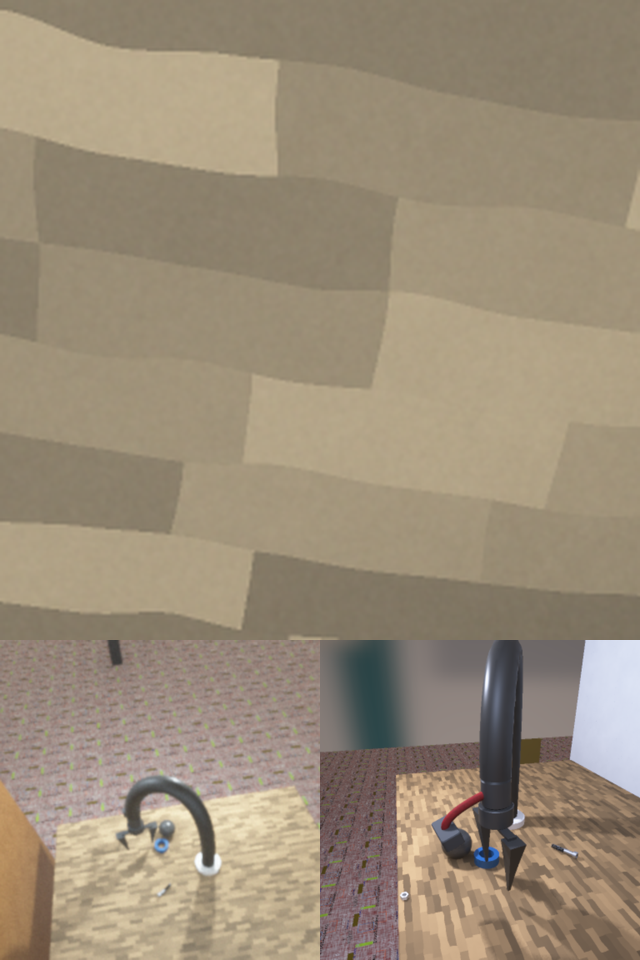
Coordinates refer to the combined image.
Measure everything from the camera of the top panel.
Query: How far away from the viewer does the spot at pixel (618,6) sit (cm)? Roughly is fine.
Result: approx. 12 centimetres
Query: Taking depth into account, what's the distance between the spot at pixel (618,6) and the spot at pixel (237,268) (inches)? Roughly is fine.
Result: approx. 2 inches
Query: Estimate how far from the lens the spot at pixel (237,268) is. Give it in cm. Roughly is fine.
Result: approx. 13 centimetres
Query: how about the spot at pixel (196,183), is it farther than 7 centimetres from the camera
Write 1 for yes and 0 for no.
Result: 1
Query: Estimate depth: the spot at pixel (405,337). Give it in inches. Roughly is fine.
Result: approx. 5 inches
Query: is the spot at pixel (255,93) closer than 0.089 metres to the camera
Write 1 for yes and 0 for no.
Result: 0
